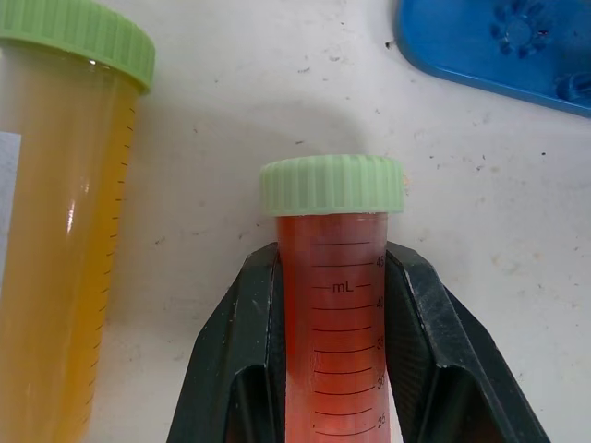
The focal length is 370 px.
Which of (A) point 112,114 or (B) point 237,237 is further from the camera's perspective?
(B) point 237,237

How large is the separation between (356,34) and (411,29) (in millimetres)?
15

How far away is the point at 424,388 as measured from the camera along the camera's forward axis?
6.3 centimetres

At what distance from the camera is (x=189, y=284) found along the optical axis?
103mm

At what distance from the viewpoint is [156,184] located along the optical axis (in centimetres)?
10.1

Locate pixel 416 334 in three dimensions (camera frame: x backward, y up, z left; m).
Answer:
(-0.066, -0.020, -0.022)

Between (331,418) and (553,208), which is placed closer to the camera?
(331,418)

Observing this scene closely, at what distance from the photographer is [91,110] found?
7.8cm

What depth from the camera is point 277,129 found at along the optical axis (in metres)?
0.103

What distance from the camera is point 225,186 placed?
0.102 m

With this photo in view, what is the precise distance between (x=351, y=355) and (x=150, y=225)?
64mm

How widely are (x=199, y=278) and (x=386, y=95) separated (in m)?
0.075

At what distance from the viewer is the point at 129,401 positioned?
0.104m

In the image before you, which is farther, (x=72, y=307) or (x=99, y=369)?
(x=99, y=369)

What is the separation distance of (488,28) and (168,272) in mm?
115

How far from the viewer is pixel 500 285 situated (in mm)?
111

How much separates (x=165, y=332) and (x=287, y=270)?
4.4 cm

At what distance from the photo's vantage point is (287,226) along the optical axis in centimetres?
8.6

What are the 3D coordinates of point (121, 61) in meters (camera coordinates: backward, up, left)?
(-0.078, 0.035, 0.038)

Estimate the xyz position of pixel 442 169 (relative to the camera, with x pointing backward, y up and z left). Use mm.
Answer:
(-107, 16, -43)

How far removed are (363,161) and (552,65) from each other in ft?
0.248
